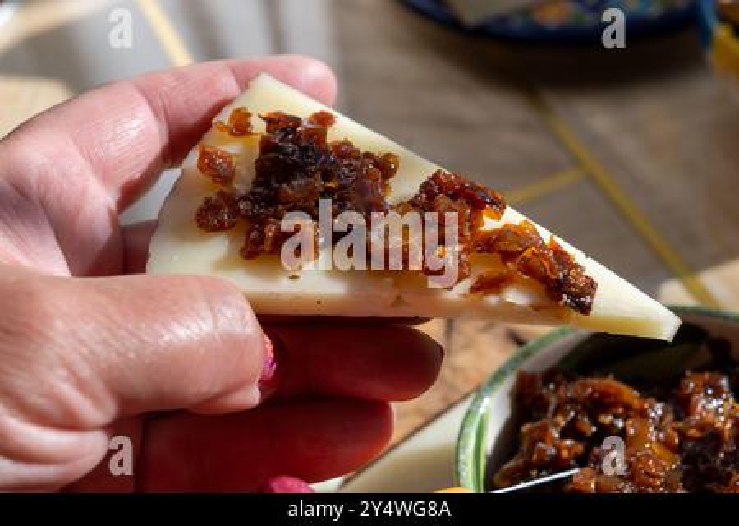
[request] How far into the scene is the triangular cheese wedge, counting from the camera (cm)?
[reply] 26.7
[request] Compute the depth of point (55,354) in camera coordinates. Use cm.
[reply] 23.5
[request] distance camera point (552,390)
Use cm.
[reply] 29.6
